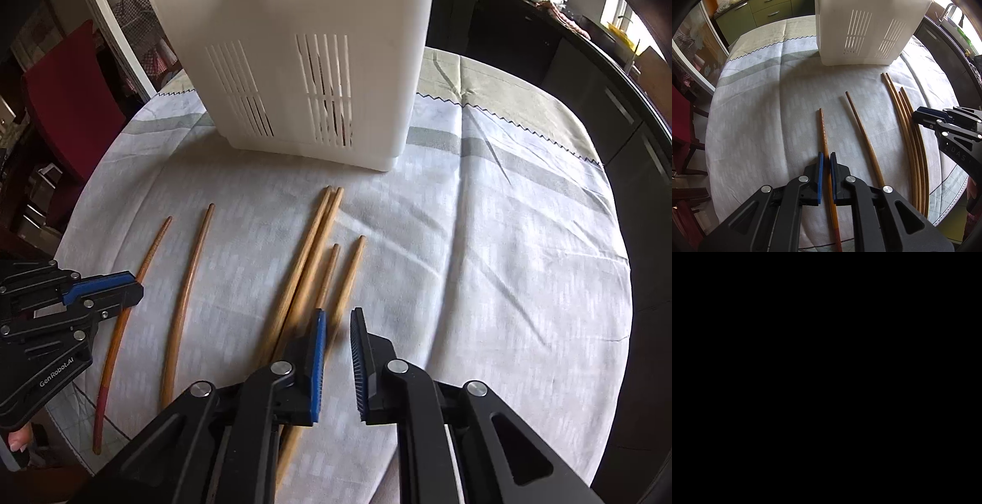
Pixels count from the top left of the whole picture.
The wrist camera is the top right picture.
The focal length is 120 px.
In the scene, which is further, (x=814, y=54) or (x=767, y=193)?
(x=814, y=54)

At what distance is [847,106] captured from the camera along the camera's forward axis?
14.8cm

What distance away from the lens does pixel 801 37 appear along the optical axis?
0.618ft

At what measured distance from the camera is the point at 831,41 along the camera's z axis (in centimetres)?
11.8

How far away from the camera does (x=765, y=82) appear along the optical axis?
0.504 feet

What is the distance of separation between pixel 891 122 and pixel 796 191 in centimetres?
14.0

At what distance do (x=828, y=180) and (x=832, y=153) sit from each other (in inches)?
1.25

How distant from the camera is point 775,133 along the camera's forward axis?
0.134 metres

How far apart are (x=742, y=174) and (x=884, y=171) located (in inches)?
7.07

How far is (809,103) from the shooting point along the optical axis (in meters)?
0.146

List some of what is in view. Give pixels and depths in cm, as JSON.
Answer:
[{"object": "reddish ridged chopstick", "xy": [823, 130], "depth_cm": 13.6}, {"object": "round table", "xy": [749, 125], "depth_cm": 13.5}, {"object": "plain brown chopstick", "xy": [865, 133], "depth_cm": 13.5}, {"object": "white slotted utensil holder", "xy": [863, 30], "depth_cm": 10.3}]

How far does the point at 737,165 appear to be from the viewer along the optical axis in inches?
4.72

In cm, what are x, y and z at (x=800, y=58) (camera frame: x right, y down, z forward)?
(-4.2, -11.2, 16.9)

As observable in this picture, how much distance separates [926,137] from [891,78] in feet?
0.377

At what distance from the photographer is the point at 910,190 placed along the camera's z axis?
118 mm

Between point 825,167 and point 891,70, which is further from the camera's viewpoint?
point 891,70

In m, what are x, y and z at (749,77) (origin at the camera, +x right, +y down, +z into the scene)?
(-0.128, -0.083, 0.157)
